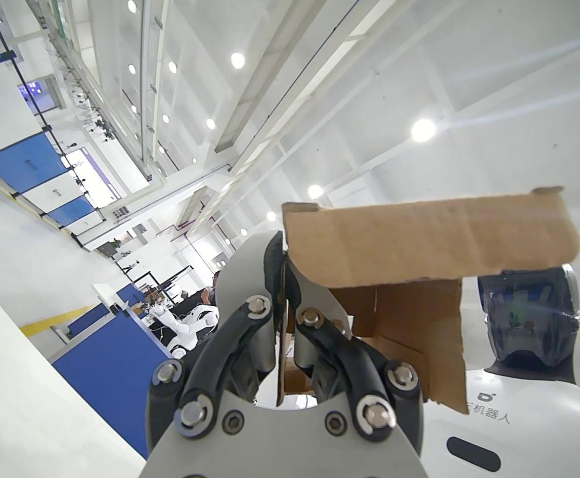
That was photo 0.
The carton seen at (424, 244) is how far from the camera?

0.07m

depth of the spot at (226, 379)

0.07m

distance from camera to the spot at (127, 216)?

5.64m

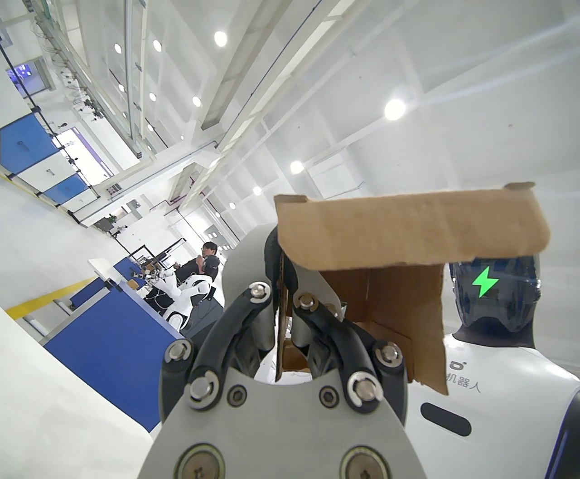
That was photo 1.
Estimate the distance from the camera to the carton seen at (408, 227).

0.07m

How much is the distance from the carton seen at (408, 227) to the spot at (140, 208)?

7.58m

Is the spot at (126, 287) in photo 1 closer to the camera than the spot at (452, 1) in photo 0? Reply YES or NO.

YES

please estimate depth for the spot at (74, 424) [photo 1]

0.34m

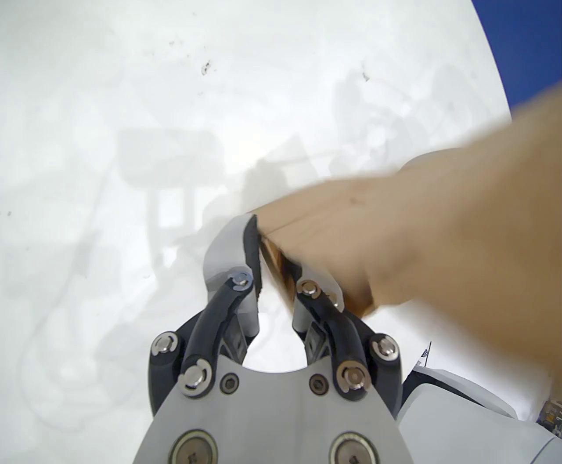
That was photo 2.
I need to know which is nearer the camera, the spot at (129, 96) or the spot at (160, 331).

the spot at (129, 96)

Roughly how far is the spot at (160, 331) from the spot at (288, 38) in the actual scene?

0.26m

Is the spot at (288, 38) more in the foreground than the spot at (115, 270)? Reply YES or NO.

NO

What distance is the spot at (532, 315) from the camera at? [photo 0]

0.43m

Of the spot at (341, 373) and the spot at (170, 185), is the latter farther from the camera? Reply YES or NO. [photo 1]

YES

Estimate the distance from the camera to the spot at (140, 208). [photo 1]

6.26m

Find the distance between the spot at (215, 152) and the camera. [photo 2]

0.16m

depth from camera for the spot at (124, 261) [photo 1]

2.55m

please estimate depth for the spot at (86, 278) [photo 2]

0.14m

